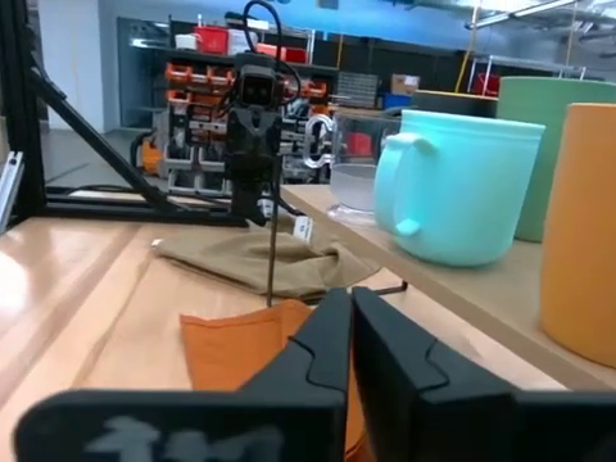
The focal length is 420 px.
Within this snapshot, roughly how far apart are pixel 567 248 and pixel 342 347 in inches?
5.81

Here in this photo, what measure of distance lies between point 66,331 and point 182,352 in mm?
120

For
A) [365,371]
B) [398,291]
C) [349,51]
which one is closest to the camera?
[365,371]

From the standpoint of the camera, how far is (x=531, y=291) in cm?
23.7

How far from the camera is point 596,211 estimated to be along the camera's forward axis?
161 mm

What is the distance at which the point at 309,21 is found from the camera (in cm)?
447.7

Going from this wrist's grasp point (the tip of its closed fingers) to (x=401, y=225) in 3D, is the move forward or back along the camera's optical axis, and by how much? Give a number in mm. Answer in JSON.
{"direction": "forward", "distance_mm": 136}

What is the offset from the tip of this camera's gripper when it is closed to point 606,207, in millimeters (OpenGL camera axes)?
(104, 28, -49)

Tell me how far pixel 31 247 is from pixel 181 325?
12.36 inches

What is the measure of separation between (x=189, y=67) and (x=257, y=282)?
1973mm

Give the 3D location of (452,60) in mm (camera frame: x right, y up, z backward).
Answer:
(1617, 1904, -4626)

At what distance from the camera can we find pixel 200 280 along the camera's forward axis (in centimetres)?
53.8

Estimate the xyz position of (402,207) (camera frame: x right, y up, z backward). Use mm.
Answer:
(55, 14, -241)

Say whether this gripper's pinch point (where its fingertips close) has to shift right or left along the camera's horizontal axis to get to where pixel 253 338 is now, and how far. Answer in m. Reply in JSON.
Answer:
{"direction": "left", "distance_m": 0.065}

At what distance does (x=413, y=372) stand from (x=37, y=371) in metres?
0.387

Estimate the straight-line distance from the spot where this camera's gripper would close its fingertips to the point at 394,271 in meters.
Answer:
0.173

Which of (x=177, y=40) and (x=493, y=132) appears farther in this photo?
(x=177, y=40)

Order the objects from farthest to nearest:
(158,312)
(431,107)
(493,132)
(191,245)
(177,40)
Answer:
(177,40) → (191,245) → (158,312) → (431,107) → (493,132)

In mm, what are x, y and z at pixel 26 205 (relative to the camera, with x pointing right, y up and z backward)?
(-467, 41, -680)

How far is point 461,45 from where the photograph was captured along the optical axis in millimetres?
4774

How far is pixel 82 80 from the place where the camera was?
15.866 feet

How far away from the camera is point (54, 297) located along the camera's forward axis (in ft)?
1.512

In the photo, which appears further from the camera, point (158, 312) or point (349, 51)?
point (349, 51)

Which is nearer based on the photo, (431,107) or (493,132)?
(493,132)

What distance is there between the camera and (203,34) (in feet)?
7.353

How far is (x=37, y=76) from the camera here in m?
0.630

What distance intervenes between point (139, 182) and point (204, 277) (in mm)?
262
